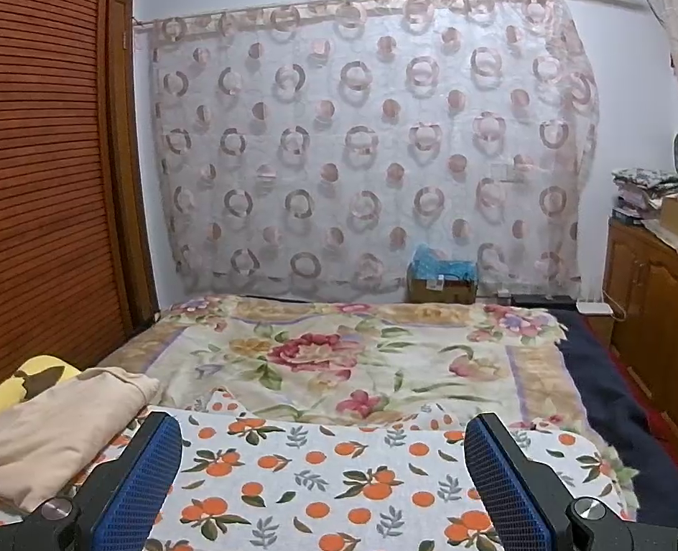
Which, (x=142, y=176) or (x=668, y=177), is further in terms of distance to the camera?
(x=142, y=176)

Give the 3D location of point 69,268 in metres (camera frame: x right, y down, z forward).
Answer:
(-0.763, -0.030, 1.105)

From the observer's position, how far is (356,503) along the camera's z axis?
0.348 meters

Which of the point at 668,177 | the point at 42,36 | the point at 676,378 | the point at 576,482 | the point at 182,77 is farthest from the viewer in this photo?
the point at 182,77

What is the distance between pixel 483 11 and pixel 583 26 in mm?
508

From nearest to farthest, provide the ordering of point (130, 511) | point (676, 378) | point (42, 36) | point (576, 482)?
point (130, 511) < point (576, 482) < point (42, 36) < point (676, 378)

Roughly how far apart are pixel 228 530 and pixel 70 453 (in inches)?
8.15

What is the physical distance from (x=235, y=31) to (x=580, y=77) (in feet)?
5.456

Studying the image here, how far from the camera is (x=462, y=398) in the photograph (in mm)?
975

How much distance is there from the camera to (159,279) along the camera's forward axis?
2.308 m

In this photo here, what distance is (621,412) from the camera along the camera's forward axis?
2.727 feet

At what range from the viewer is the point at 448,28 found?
1.796 meters

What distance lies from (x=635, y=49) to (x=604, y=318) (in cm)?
135.2

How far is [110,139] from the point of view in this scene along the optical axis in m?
1.243

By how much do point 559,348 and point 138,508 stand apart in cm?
129.3

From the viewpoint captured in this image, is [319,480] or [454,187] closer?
[319,480]

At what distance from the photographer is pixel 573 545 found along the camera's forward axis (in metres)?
0.062

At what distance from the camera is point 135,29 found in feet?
6.438

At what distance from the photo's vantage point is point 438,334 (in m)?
1.311

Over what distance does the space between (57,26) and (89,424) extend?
1.117m

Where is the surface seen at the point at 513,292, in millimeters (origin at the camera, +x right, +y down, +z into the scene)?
(830, 75, 2021)

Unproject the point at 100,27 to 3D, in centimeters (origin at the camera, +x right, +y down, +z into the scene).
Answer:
(-73.6, -79.2, 109.8)

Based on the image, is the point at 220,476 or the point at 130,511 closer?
the point at 130,511
